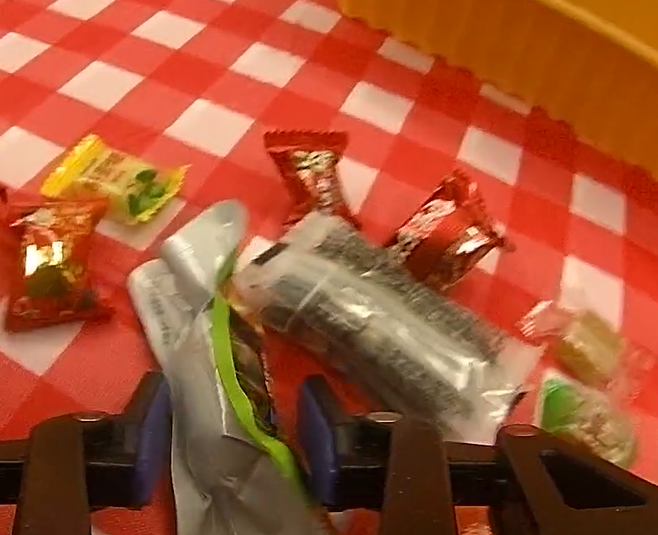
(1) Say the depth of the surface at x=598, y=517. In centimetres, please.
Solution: ~6.8 cm
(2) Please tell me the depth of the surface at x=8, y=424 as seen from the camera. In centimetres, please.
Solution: ~15.3 cm
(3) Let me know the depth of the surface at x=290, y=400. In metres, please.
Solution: ~0.177 m
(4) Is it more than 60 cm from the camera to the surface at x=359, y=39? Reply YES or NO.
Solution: NO
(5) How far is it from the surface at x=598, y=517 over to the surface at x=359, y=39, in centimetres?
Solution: ~28.6 cm
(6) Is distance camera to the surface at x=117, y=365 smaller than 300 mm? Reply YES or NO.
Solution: YES
